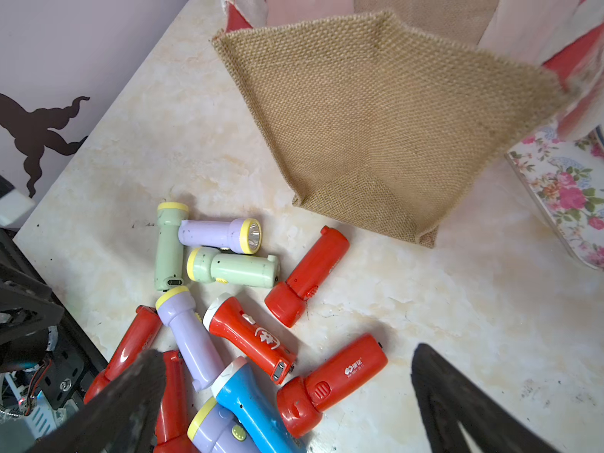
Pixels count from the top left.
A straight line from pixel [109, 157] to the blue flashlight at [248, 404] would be 50 cm long.
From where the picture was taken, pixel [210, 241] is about 35 cm away.
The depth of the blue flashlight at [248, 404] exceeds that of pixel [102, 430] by 21 cm.
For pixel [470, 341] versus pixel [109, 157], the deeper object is pixel [109, 157].
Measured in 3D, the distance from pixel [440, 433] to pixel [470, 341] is 25 cm.
